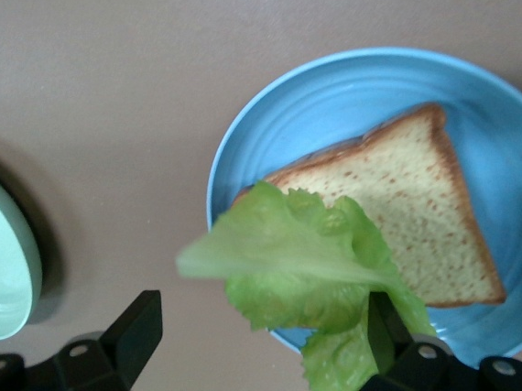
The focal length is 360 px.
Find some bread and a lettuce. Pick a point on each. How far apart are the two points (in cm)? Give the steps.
Bread: at (400, 170), depth ≈ 18.0 cm
Lettuce: at (300, 263), depth ≈ 14.0 cm
Difference in the image plane ≈ 6.3 cm
Depth difference = 18.0 - 14.0 = 4.0 cm
Distance = sqrt(difference in the image plane^2 + depth difference^2) = sqrt(6.3^2 + 4.0^2) = 7.5 cm
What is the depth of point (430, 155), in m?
0.174
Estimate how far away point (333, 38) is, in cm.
19.0
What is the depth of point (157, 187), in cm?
25.3
